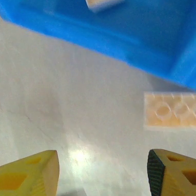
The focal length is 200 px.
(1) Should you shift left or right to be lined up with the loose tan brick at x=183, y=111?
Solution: Right
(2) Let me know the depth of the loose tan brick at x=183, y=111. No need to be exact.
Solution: 0.17 m
